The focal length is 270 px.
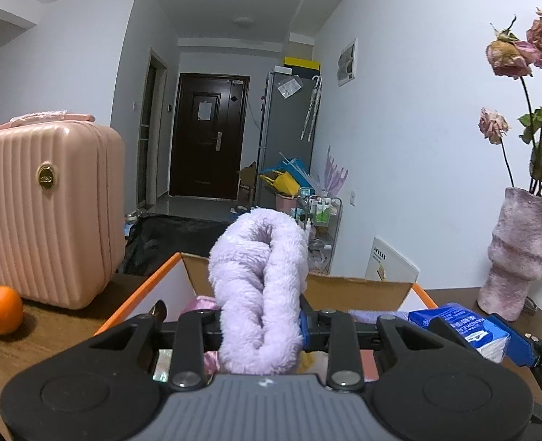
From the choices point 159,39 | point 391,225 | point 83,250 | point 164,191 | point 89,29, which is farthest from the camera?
point 164,191

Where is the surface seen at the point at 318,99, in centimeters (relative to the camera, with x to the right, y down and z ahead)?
(49.7, -126.4, 264.0)

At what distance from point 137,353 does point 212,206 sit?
417.7 cm

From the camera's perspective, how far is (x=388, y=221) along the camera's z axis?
1.268 metres

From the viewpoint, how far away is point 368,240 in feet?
4.767

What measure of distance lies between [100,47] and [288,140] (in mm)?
2187

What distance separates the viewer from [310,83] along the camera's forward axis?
8.586ft

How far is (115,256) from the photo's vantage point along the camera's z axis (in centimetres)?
33.9

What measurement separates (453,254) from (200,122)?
4.265m

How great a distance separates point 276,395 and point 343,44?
100.35 inches

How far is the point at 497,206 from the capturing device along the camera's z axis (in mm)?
603

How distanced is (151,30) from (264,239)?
3494mm

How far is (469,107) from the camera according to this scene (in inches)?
27.84

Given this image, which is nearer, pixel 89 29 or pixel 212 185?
pixel 89 29

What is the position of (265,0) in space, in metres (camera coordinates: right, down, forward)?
(-0.051, -2.499, 2.358)

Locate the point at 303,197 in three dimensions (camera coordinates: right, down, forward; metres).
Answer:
(0.249, -0.172, 2.064)

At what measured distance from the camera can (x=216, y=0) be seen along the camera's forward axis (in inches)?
93.98

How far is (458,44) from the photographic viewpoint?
2.282 feet

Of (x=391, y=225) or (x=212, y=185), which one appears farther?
(x=212, y=185)

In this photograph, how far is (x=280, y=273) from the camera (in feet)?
0.399

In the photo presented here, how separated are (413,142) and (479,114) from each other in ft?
1.365

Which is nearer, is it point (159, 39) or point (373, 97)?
point (373, 97)

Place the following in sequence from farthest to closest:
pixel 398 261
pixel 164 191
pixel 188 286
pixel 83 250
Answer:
pixel 164 191
pixel 398 261
pixel 188 286
pixel 83 250
